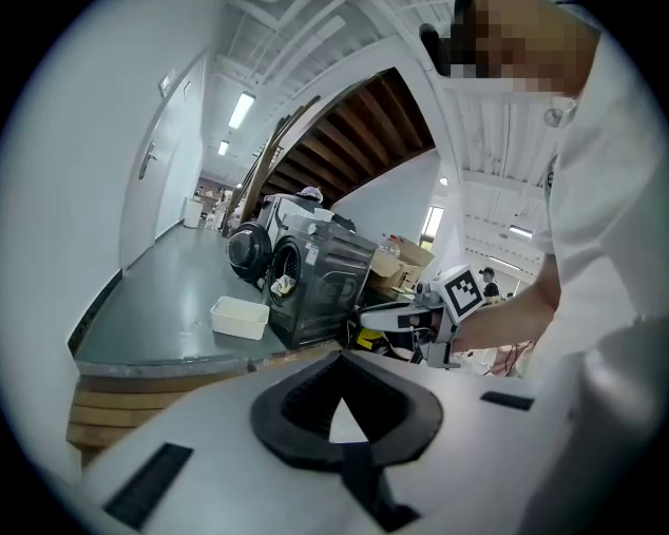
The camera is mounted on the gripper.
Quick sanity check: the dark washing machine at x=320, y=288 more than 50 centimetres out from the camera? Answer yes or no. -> yes
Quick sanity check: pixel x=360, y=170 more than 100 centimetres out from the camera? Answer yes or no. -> yes
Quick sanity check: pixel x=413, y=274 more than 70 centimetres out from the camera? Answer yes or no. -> yes
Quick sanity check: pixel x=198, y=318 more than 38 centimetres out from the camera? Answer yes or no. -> yes
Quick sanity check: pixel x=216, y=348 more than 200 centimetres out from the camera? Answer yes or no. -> no
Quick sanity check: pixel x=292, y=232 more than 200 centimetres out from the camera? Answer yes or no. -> no
